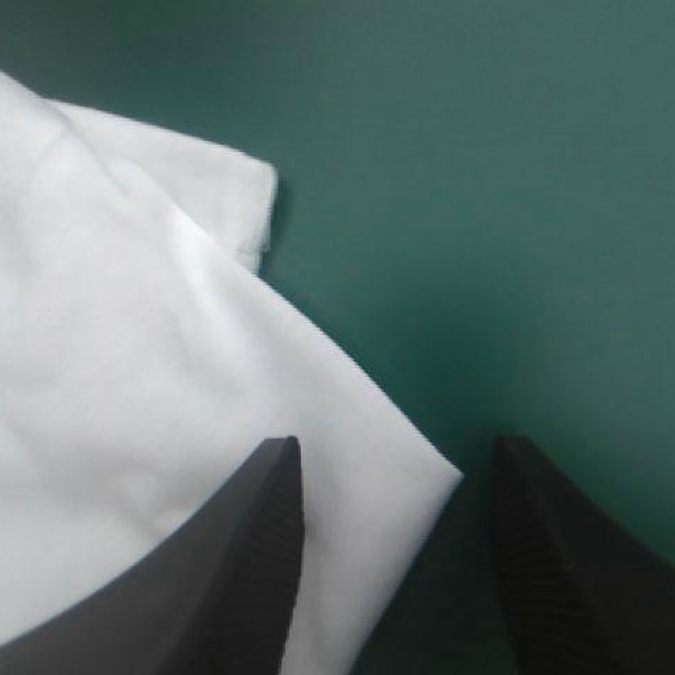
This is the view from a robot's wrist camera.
> How far to the side of the end effector does the T-shirt near 118,353 lie? Roughly is fine.
5 cm left
> In the eye-in-hand camera, how far vertically is the T-shirt near 118,353 from the gripper's approach line? Roughly is fine.
2 cm up
